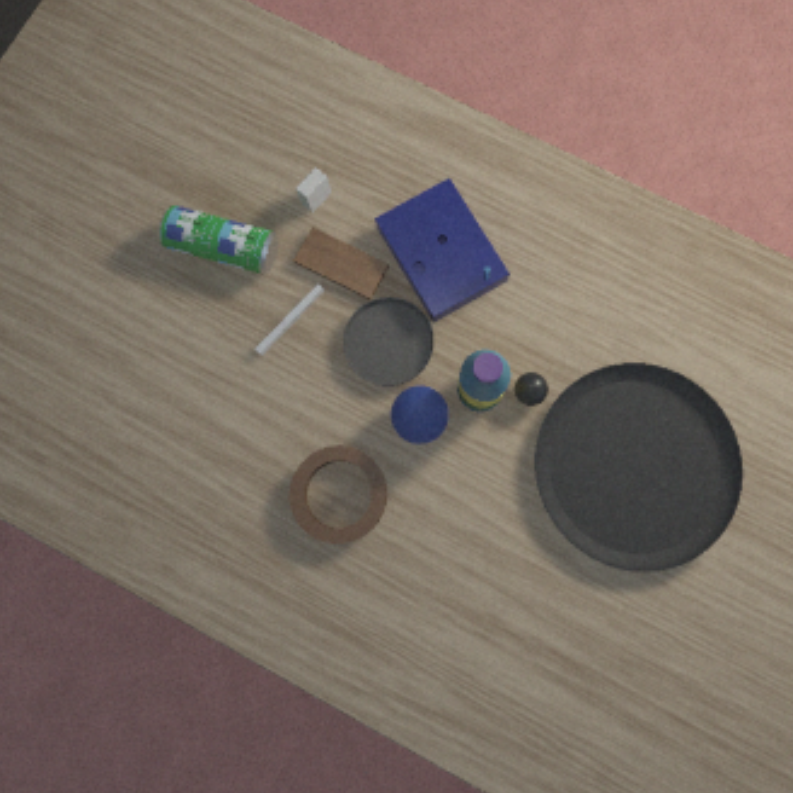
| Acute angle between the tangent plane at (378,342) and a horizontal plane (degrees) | 0° |
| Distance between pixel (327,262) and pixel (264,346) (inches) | 5 inches |
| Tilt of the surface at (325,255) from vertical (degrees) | 90° |
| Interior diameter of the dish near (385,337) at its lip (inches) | 4 inches |
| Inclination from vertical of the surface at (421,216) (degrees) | 90° |
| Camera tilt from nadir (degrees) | 9° |
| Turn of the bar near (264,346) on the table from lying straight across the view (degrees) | 48° |
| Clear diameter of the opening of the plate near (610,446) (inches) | 9 inches |
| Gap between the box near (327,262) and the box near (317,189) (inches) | 1 inch |
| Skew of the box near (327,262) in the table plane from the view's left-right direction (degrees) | 28° |
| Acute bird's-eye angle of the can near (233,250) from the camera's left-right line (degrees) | 16° |
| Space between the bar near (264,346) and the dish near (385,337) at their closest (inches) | 2 inches |
